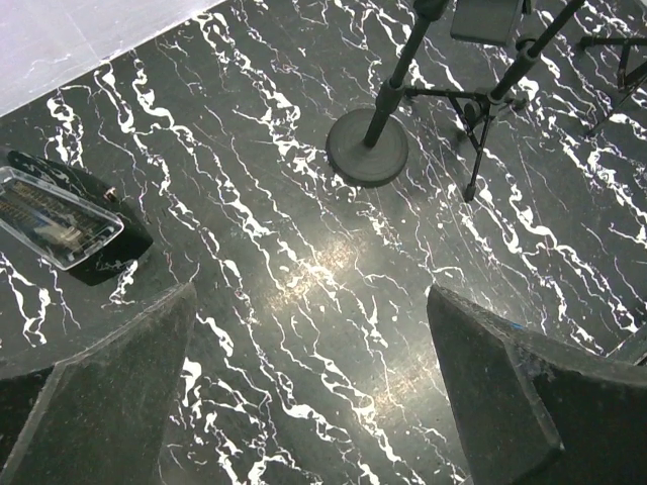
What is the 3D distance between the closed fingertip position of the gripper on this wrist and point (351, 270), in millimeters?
355

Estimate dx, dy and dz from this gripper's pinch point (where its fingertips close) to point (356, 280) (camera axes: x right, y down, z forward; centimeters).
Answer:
(5.2, 2.5, 34.9)

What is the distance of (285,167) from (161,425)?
0.44 metres

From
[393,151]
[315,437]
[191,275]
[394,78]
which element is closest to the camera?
[394,78]

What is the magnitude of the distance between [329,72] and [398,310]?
34.4 cm

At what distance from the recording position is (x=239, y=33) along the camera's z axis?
564 millimetres

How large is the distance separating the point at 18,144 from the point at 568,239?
73.7 cm

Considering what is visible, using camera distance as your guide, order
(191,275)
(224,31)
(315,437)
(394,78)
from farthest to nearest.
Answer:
(224,31) → (191,275) → (315,437) → (394,78)

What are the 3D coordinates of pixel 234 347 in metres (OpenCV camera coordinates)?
(-0.098, 0.121, 0.473)

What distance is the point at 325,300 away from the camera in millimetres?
491

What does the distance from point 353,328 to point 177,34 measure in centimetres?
47.5

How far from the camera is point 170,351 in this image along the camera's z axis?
12.5 centimetres

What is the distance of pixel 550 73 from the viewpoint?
0.58 metres

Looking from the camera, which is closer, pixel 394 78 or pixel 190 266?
pixel 394 78

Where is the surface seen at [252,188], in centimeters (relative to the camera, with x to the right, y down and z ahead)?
(-8.3, -7.5, 51.6)

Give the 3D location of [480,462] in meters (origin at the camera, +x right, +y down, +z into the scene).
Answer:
(0.043, 0.056, 0.102)

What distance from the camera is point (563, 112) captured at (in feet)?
1.86

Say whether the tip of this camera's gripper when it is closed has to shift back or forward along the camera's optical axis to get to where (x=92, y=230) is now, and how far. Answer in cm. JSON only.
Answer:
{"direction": "forward", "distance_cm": 25.7}

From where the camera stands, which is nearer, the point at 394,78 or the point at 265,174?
the point at 394,78

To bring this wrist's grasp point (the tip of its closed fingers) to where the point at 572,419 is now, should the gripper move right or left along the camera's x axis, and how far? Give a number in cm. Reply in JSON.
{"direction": "right", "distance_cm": 4.5}

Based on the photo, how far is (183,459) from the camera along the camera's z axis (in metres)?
0.44

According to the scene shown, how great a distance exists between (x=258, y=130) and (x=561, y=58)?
0.47 meters

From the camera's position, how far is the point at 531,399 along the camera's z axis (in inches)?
3.11

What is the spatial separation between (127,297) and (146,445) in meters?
0.41

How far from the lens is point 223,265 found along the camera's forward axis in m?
0.49

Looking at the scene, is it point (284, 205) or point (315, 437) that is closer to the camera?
point (315, 437)

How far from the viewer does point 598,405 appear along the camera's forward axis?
0.198 feet
